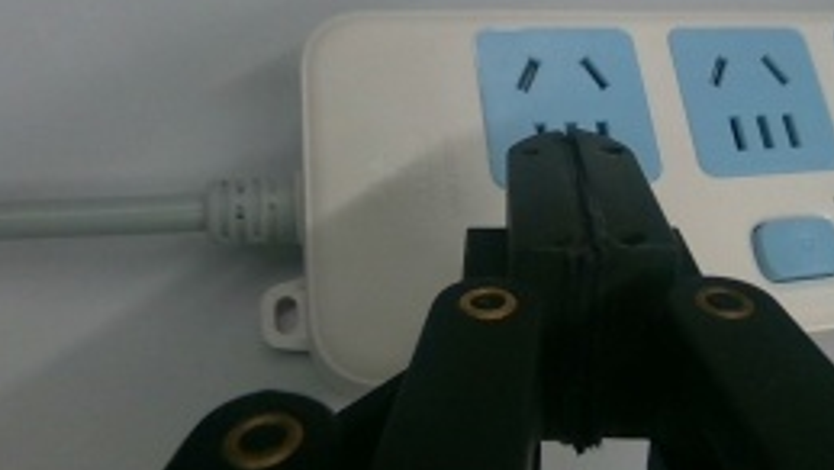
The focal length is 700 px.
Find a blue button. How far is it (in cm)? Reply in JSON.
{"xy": [796, 246], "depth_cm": 13.5}
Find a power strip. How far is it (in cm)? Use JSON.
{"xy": [784, 178], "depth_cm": 14.2}
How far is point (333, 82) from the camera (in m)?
0.131
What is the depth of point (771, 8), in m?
0.199
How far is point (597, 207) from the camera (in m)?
0.085
